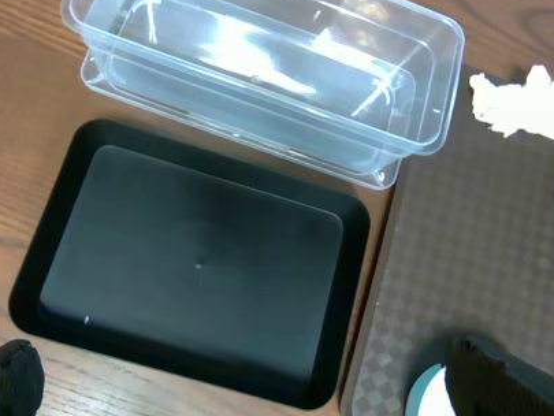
What is the Euclidean distance between the spot at pixel column 208, row 36 and the spot at pixel column 446, row 173?
A) 148 mm
B) 283 mm
=> B
Distance of the spot at pixel column 486, row 162 from the lens?
A) 486 mm
B) 1059 mm
=> A
How far into the scene is the spot at pixel column 203, row 227, counting from the camera?
A) 816 mm
B) 405 mm
=> B
Can you estimate how far the spot at pixel column 397, row 2 is from the spot at pixel column 456, row 335?
A) 30 mm
B) 141 mm
C) 65 mm
D) 309 mm
=> D
The spot at pixel column 203, row 227 and the spot at pixel column 486, row 162: distance?
A) 177 mm
B) 306 mm
C) 531 mm
D) 920 mm
=> B
At what distance from the camera does the spot at pixel column 397, row 2 appear?
A) 388 mm
B) 582 mm
=> A
Is the spot at pixel column 252, row 23 more distant from the camera than 200 mm?
A) No
B) Yes
=> B
